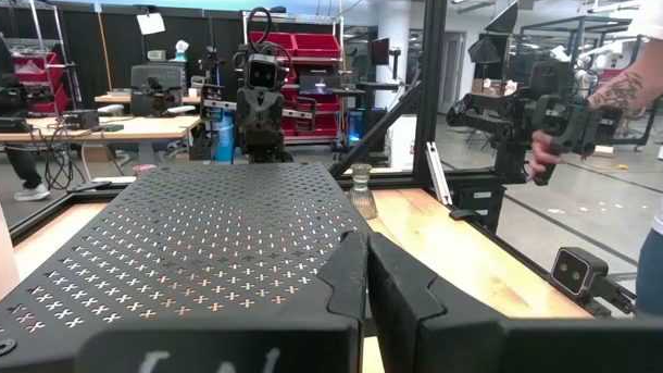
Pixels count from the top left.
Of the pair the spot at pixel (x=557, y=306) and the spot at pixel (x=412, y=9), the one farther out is the spot at pixel (x=412, y=9).
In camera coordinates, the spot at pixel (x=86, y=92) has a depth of four hundred forty-three centimetres.
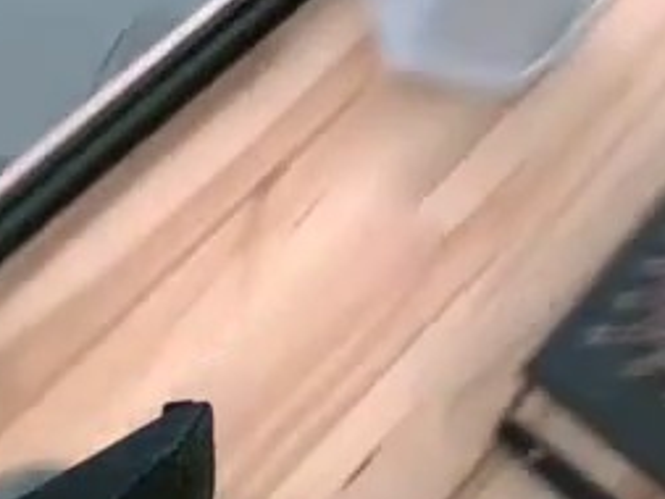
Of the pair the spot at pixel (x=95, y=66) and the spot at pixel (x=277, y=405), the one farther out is the spot at pixel (x=95, y=66).
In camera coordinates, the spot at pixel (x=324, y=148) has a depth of forty-six centimetres.
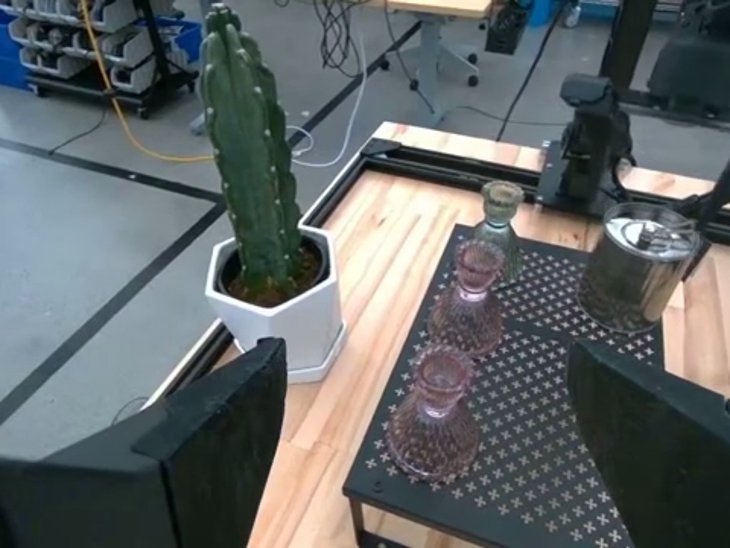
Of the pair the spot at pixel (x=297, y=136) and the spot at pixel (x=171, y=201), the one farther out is the spot at pixel (x=297, y=136).
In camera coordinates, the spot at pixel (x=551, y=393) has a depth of thirty-nine centimetres.
